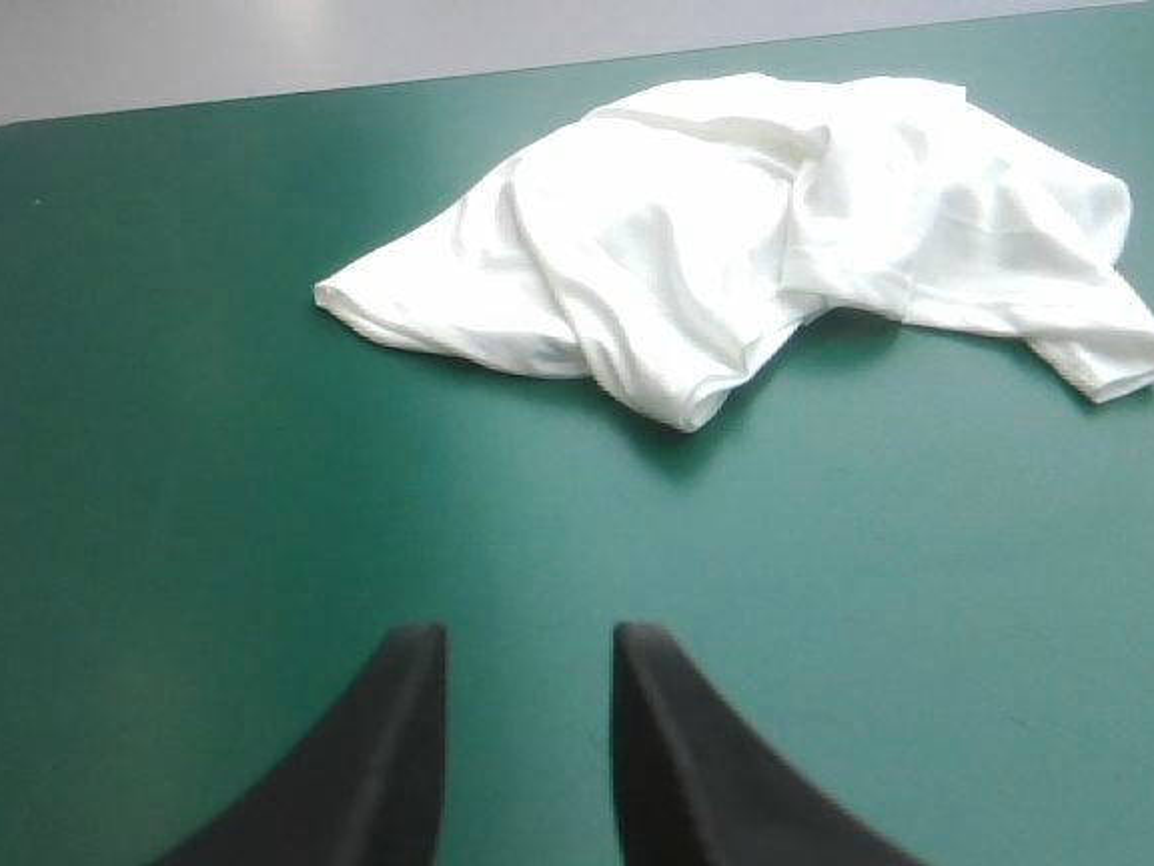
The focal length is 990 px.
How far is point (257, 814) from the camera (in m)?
0.08
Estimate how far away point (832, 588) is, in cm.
36.5
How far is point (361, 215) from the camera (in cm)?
57.5
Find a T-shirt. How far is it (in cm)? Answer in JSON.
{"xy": [774, 211], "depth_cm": 48.3}
